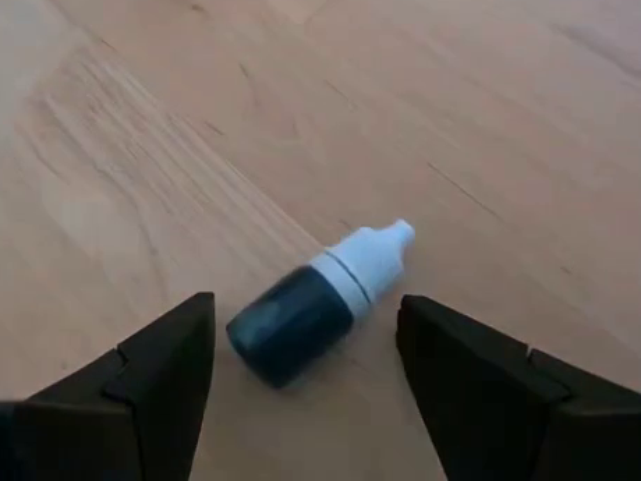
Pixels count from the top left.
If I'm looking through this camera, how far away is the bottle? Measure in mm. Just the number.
97
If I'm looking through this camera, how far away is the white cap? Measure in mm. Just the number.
102
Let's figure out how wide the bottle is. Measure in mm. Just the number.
17
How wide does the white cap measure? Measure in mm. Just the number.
15
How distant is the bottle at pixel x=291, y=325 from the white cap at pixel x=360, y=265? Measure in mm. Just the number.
21
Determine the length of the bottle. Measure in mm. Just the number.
52
